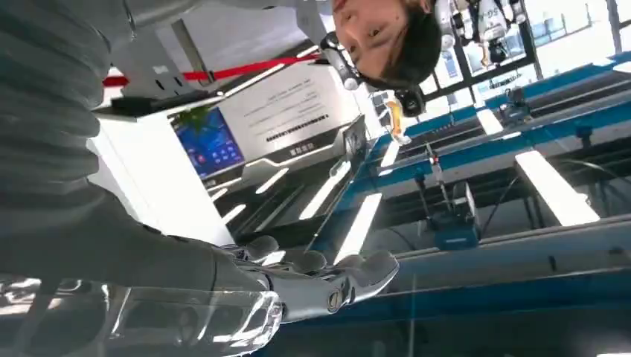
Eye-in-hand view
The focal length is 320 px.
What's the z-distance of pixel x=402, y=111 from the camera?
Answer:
Approx. 189 centimeters.
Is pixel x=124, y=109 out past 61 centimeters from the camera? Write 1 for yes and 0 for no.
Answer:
1
